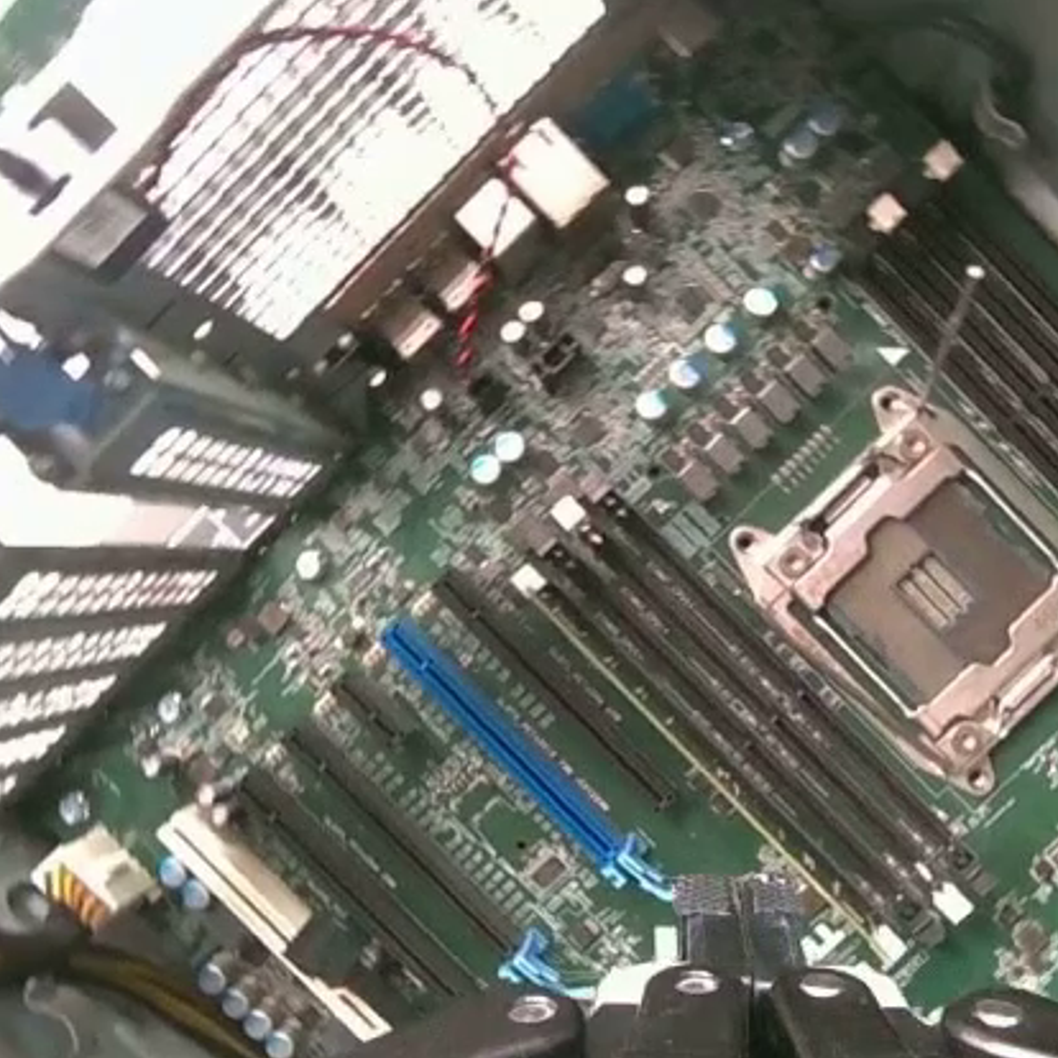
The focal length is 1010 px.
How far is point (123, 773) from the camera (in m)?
0.292
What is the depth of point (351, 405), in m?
0.285
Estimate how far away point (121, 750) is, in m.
0.292
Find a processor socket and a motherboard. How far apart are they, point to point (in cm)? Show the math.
Processor socket: pixel (923, 581), depth ≈ 28.4 cm
Motherboard: pixel (801, 548), depth ≈ 28.0 cm
Difference across the image ≈ 3.6 cm
Depth difference = 28.4 − 28.0 = 0.4 cm
Straight-line distance = √(difference across the image² + depth difference²) = √(3.6² + 0.4²) = 3.6 cm
